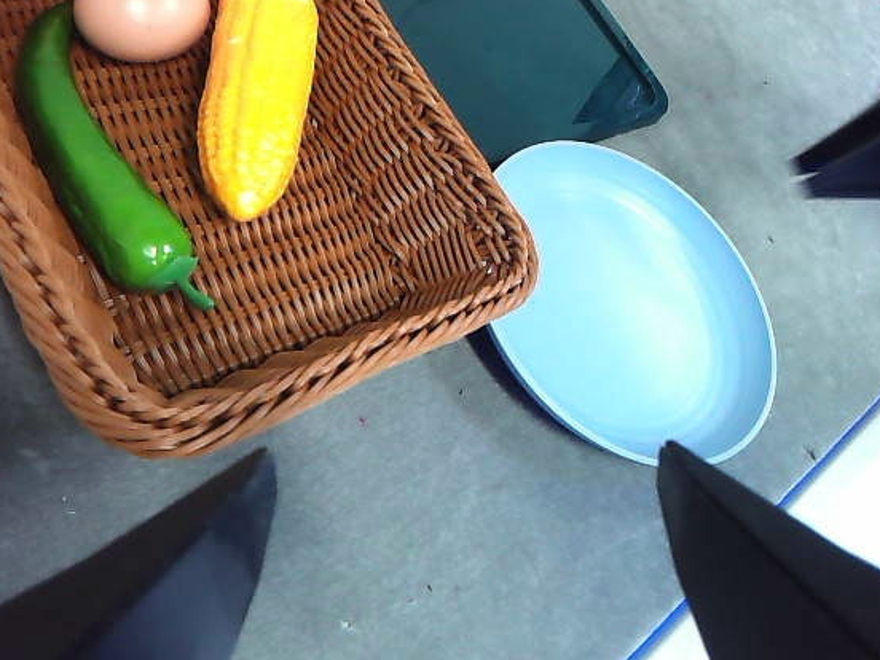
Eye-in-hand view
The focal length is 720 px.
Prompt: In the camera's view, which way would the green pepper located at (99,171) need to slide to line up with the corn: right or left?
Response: right

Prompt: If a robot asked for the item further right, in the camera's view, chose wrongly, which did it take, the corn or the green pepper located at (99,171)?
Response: the green pepper

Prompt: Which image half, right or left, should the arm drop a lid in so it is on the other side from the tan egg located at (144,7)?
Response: right

